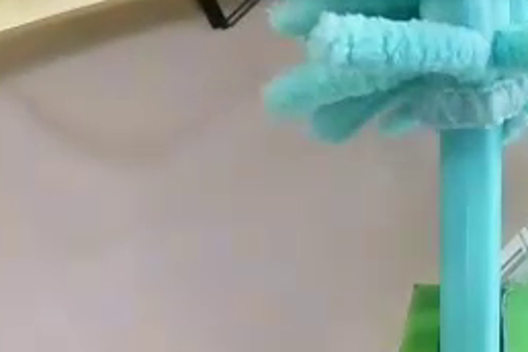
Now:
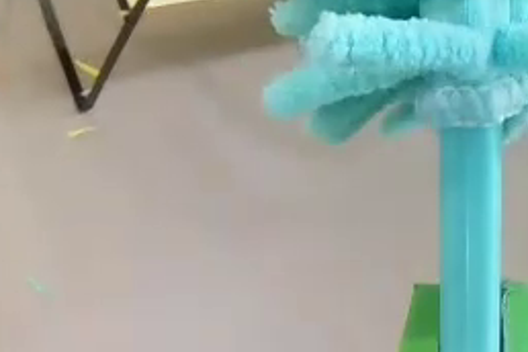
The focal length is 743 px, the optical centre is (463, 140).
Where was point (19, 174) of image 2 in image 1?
out of view
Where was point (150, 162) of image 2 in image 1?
out of view
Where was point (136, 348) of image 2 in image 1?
out of view
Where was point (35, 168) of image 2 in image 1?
out of view
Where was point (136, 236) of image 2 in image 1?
out of view
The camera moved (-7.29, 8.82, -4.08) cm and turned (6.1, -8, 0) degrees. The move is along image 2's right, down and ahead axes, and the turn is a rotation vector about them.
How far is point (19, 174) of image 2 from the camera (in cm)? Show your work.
In image 1: out of view, so can't triangulate
Depth ≈ 55.4 cm
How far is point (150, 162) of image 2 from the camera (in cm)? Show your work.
In image 1: out of view, so can't triangulate
Depth ≈ 64.1 cm
